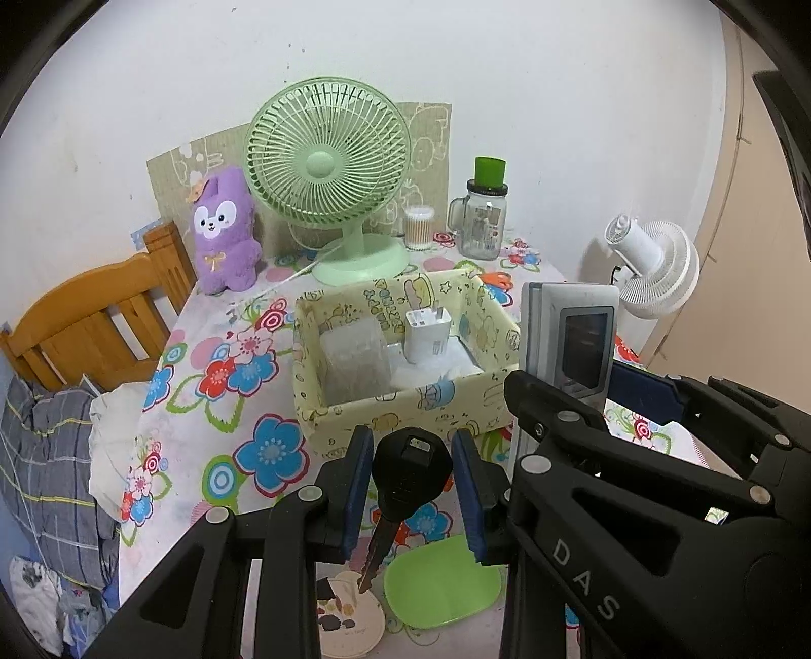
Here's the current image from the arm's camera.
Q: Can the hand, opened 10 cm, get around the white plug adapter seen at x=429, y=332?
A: Yes
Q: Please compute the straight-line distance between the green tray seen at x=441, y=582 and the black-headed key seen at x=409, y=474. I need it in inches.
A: 6.5 in
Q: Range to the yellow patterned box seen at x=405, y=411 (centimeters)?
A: 22.1 cm
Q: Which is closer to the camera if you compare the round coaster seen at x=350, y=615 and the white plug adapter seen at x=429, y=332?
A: The round coaster
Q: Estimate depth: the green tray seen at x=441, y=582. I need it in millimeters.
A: 198 mm
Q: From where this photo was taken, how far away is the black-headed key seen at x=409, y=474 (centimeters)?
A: 11.0 cm
